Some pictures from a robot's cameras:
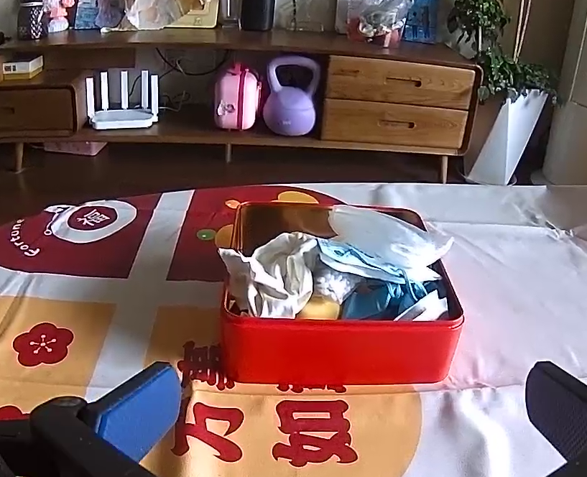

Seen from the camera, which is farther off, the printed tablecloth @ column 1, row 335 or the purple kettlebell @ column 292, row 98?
The more distant is the purple kettlebell.
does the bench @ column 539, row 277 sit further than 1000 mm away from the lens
No
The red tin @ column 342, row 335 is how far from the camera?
Maybe 372 mm.
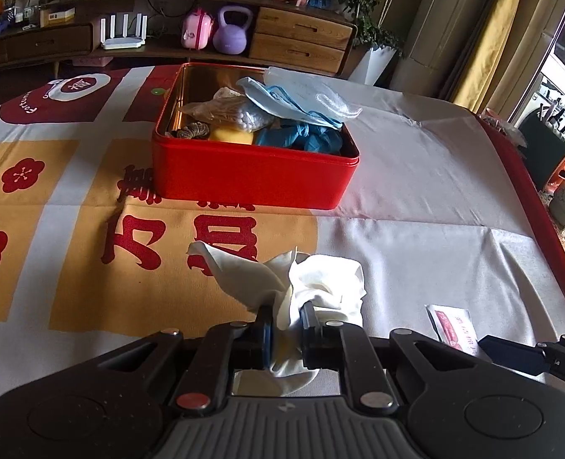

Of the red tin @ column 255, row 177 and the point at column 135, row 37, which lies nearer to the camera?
The red tin @ column 255, row 177 is nearer the lens.
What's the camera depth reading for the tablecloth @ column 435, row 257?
Somewhere near 291 mm.
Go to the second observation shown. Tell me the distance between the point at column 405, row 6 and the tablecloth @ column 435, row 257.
About 1800 mm apart.
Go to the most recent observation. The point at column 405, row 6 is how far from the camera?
Somewhere near 1370 mm.
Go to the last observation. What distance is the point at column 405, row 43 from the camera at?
Close to 1519 mm.
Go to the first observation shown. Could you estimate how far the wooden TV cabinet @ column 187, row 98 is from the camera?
1955 mm from the camera.
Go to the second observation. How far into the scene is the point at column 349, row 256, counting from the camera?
Somewhere near 264 mm.
